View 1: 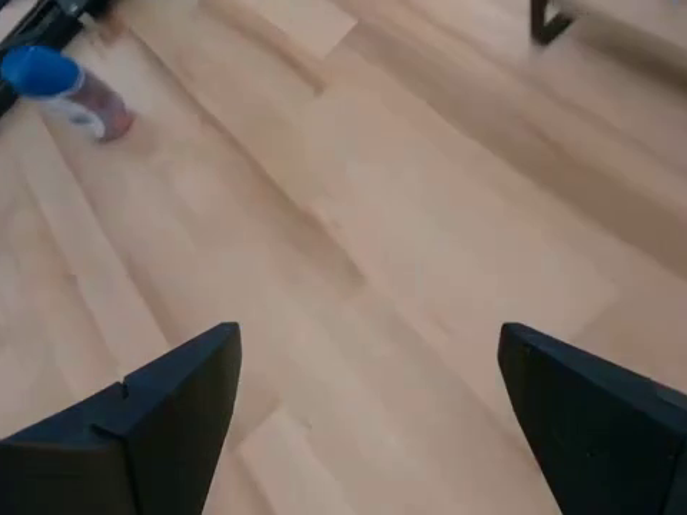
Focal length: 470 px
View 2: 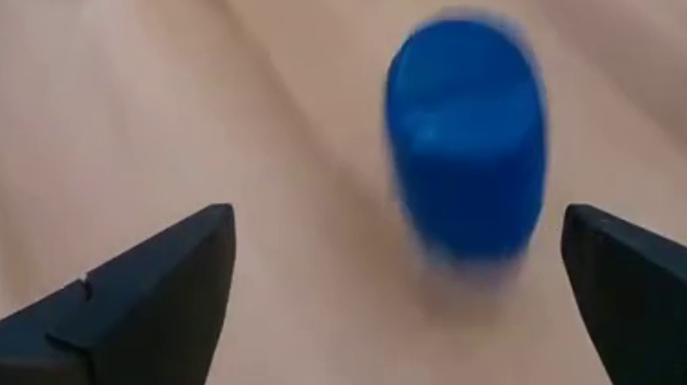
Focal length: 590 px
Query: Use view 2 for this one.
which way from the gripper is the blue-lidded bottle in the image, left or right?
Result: right
